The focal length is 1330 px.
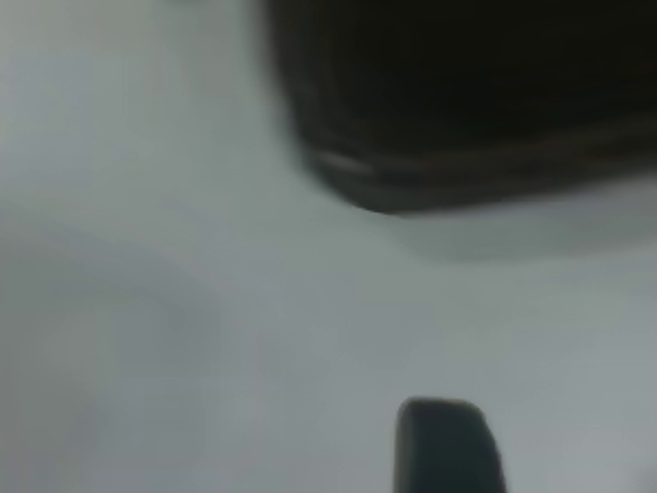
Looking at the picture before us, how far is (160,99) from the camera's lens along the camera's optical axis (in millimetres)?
476

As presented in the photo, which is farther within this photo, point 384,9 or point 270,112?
point 270,112

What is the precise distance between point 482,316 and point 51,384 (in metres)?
0.15

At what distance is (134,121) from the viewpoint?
47.7 centimetres

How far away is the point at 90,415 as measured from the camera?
0.46m

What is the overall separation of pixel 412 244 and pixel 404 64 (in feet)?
0.23

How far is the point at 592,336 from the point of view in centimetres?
42.6

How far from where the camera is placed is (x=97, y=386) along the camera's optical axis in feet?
1.52

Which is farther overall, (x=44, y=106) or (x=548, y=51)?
(x=44, y=106)

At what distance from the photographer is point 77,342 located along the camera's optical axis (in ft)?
1.53

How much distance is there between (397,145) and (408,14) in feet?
0.27

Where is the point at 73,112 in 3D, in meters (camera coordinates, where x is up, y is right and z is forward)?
(0.049, -0.094, 0.483)

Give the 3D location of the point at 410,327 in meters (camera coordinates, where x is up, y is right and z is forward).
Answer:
(-0.026, 0.027, 0.440)

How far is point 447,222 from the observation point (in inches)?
17.44

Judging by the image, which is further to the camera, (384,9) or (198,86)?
(198,86)

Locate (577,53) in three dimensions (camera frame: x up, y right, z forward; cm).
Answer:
(6.1, 7.8, 42.4)

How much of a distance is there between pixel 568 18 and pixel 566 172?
0.10 meters

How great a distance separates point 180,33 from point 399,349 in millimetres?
140

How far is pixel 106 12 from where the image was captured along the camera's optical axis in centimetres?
48.7

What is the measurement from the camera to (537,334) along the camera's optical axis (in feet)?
1.41

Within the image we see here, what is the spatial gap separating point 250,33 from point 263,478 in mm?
155
